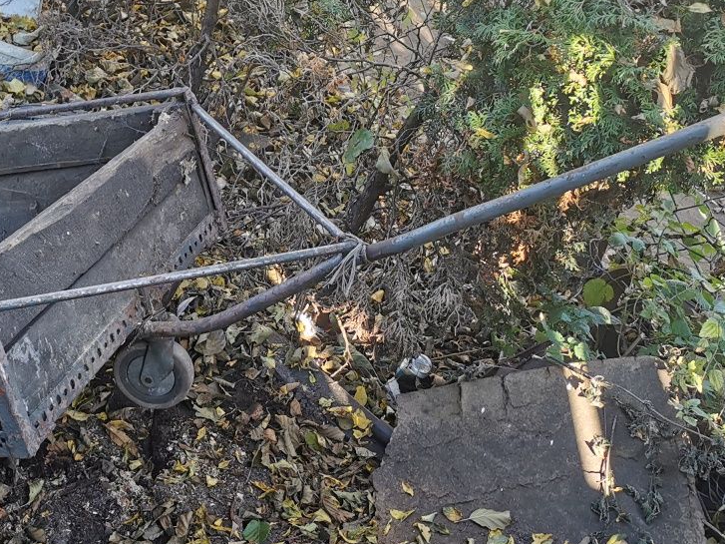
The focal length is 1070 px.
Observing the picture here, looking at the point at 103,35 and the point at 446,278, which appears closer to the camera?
the point at 446,278

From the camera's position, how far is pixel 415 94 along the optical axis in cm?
486

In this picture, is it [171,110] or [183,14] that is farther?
[183,14]

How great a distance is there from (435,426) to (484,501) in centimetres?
36

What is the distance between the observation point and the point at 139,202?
10.9ft

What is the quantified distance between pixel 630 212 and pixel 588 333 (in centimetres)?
102

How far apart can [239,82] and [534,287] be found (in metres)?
1.82

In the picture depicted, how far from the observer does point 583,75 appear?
3416 mm

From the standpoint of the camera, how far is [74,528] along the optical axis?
350cm

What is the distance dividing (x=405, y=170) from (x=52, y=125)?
1405 mm

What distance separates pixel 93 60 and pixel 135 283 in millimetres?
3247

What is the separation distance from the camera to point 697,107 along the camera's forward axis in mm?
3542

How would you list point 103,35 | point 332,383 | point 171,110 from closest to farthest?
point 171,110
point 332,383
point 103,35

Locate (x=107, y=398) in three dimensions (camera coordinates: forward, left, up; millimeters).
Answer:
(3948, 965, -479)

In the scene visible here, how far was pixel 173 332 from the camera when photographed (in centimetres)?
330

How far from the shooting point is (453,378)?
4395 mm

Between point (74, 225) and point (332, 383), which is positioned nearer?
point (74, 225)

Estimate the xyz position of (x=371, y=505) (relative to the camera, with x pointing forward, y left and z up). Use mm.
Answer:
(3917, -25, -847)

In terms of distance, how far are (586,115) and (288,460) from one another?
1.61 metres

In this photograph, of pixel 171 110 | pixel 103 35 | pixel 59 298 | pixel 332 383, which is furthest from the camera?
pixel 103 35

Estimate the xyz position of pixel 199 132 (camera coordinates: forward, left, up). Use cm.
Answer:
(369, 57, 49)

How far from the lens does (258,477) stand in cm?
387

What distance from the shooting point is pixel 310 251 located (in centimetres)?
279
